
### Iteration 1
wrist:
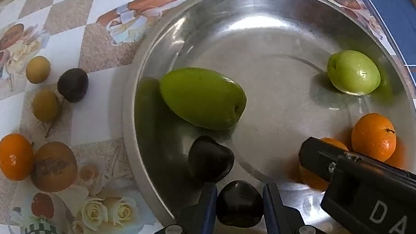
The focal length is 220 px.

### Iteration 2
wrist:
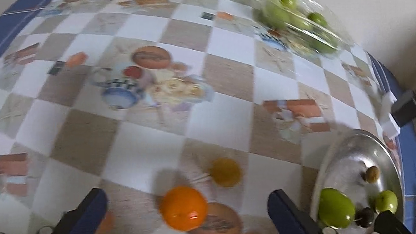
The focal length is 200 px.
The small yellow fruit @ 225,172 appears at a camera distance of 6 inches.
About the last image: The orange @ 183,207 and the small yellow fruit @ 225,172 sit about 2 inches from each other.
